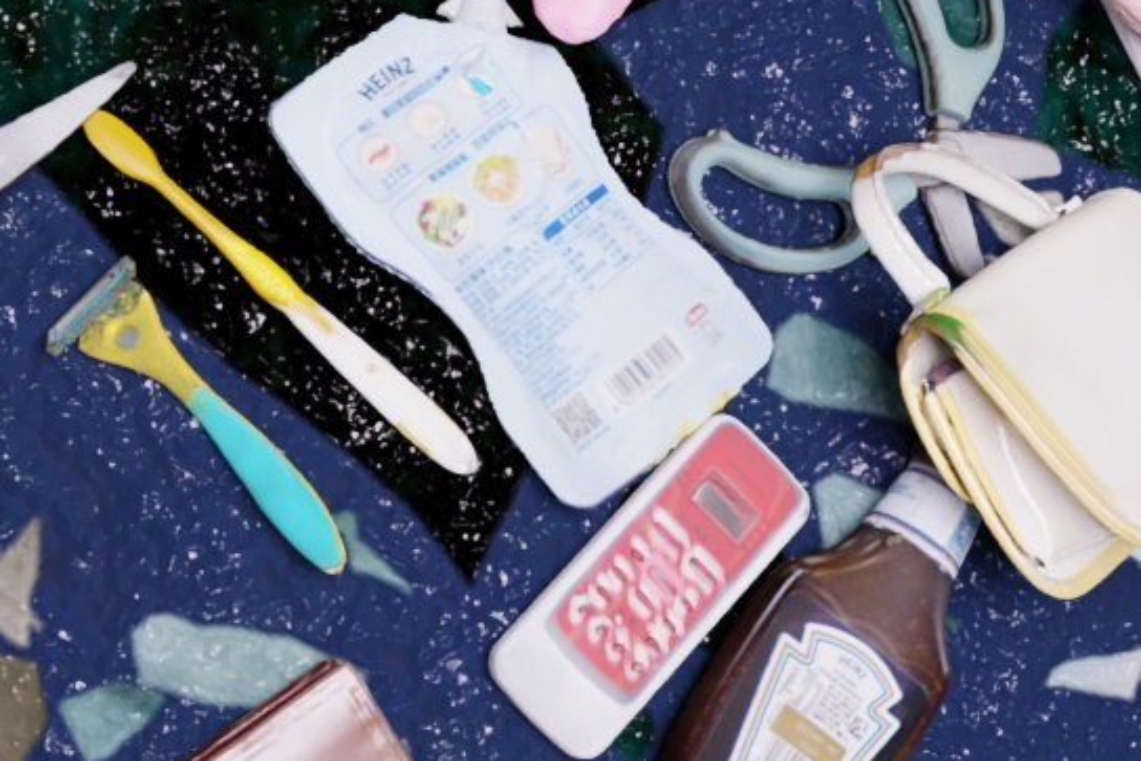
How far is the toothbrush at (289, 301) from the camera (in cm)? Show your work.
Edges: (91, 116), (475, 472)
True size parallel to the image plane ≈ 19.1 cm
Size in pixels = sqrt((475 - 91)^2 + (472 - 116)^2) = 524 px
Focal length ≈ 1920 px
Depth = focal length * true size / size in pixels = 1920 * 19.1 / 524 = 70.0 cm
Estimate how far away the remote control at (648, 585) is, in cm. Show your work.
Edges: (771, 451), (527, 719)
True size parallel to the image plane ≈ 13.5 cm
Size in pixels = sqrt((771 - 527)^2 + (719 - 451)^2) = 362 px
Depth = focal length * true size / size in pixels = 1920 * 13.5 / 362 = 71.6 cm
